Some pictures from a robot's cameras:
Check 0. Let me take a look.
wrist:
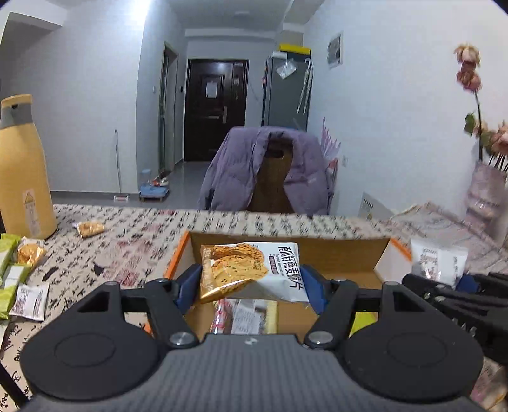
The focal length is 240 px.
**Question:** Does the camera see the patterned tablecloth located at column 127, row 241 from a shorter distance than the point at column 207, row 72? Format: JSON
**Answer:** {"value": true}

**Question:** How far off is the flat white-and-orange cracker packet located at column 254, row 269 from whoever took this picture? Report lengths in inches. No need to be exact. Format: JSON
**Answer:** {"value_in": 6}

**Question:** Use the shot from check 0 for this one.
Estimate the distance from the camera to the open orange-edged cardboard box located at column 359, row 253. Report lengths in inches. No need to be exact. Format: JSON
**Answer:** {"value_in": 14}

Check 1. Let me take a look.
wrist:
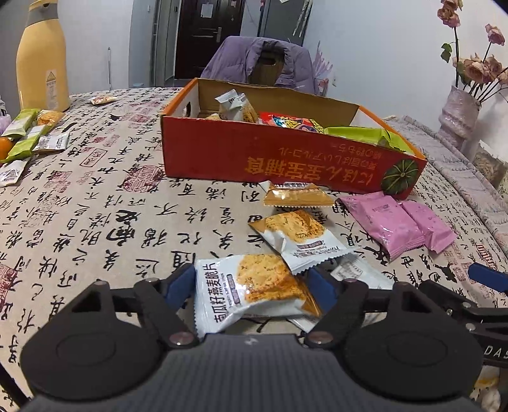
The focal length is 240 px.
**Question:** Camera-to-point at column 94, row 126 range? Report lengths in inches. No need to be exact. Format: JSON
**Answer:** {"value_in": 13}

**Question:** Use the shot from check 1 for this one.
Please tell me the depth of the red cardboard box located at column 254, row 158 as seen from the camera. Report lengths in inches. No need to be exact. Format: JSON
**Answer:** {"value_in": 9}

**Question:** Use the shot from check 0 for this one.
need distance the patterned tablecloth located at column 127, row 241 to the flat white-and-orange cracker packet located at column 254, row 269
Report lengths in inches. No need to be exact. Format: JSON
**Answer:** {"value_in": 14}

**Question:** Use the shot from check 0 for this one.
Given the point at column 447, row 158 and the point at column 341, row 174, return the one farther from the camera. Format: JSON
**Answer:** {"value": "point at column 341, row 174"}

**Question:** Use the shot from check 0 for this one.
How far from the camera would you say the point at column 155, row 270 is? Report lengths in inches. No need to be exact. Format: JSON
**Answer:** {"value_in": 14}

